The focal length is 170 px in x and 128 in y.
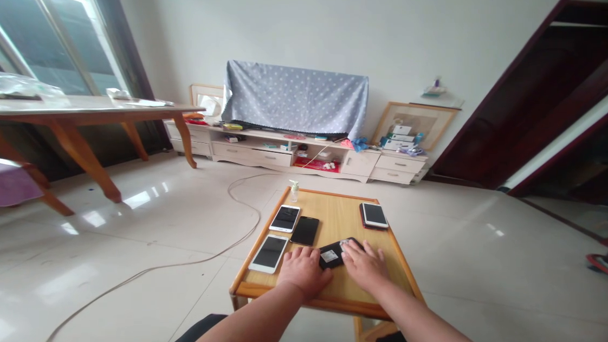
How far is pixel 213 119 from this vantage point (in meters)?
2.06

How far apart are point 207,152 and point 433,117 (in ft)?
8.71

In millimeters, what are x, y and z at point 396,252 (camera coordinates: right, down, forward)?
(278, 327, 494)

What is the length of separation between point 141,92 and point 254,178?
177.9cm

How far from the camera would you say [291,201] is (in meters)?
0.70

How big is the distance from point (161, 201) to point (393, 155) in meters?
2.23

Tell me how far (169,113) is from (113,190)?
2.875 feet

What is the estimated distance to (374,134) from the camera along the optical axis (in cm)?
213.4

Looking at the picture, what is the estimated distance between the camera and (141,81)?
1955mm

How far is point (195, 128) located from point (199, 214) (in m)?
1.35

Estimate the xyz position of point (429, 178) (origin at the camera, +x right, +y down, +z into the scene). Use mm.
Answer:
(1707, 131, 2307)

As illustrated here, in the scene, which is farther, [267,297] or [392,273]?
[392,273]

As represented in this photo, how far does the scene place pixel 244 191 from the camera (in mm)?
1599

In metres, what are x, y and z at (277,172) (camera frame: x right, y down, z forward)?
(-0.297, 0.019, 1.974)

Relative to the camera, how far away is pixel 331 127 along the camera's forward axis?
183.0 centimetres

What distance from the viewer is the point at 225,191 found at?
160.3 cm

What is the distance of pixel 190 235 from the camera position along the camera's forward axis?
1.04 m

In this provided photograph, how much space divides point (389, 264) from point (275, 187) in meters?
1.32

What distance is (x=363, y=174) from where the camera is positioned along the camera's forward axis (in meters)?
1.99
